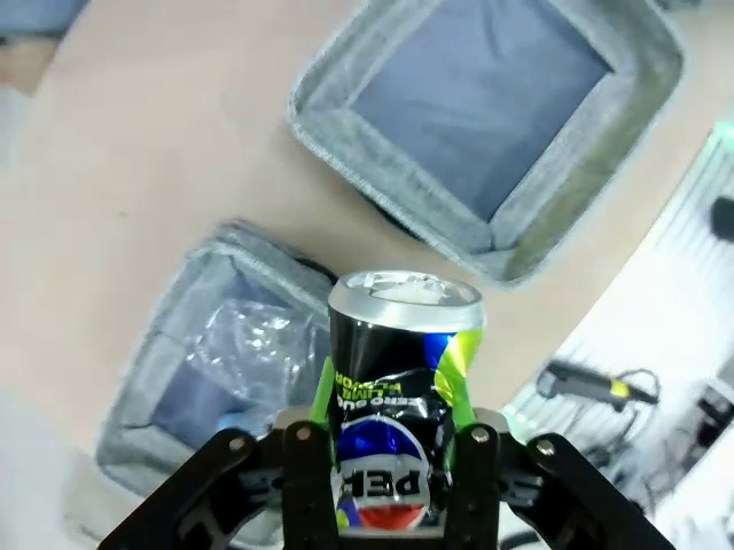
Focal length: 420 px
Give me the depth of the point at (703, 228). 534 mm
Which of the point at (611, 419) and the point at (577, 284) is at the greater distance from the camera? The point at (611, 419)
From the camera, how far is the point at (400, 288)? 134 mm
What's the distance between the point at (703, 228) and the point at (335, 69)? 633 mm
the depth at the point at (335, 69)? 301 mm
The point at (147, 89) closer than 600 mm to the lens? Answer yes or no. Yes
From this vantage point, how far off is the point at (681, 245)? 541 mm
